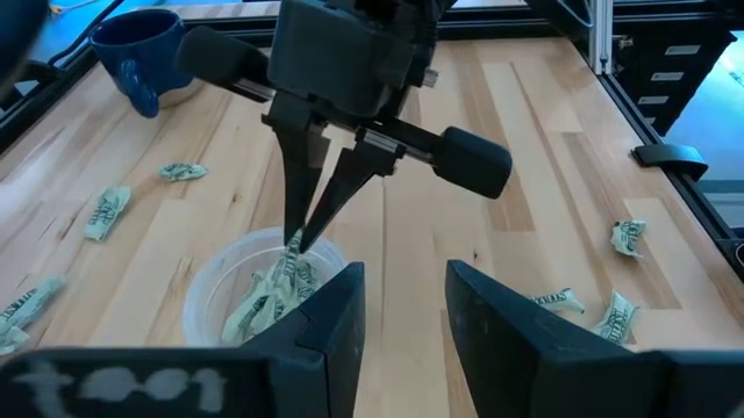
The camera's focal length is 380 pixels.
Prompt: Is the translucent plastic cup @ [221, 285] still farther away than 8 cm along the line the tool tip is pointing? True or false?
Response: true

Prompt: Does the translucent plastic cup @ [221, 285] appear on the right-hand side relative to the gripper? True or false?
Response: false

